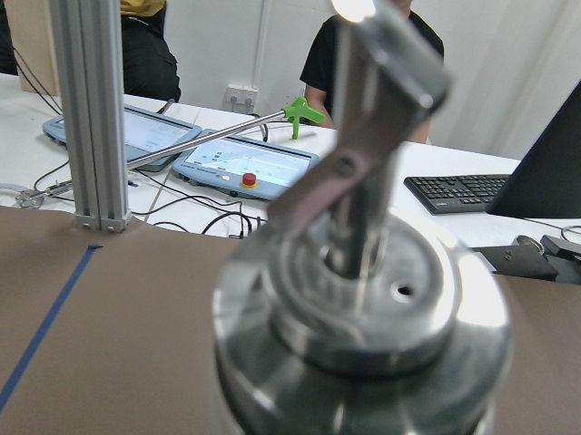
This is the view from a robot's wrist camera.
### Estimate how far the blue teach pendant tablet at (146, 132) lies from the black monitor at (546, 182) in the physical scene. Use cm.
approx. 84.0 cm

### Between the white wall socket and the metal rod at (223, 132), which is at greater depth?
the white wall socket

